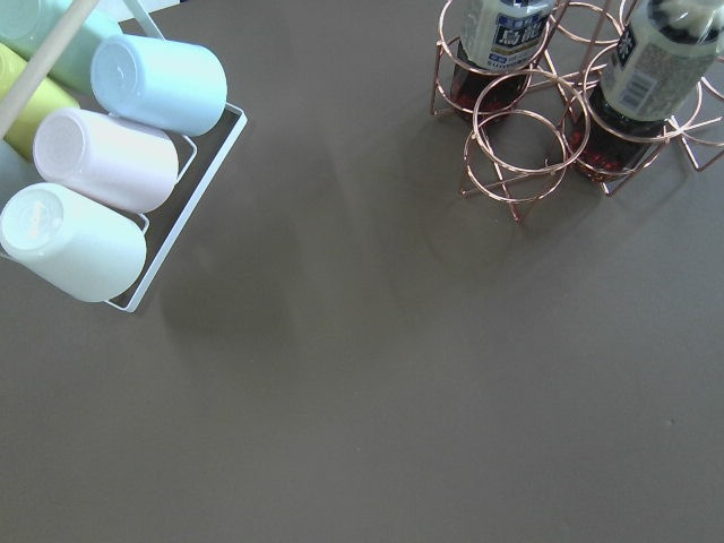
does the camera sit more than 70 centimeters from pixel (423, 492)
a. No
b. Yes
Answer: a.
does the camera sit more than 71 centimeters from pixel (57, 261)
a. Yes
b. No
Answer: b.
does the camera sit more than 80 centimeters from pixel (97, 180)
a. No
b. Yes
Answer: a.
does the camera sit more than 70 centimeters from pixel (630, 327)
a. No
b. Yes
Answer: a.
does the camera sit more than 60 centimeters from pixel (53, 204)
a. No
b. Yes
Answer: a.
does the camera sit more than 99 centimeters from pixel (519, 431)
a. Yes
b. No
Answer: b.
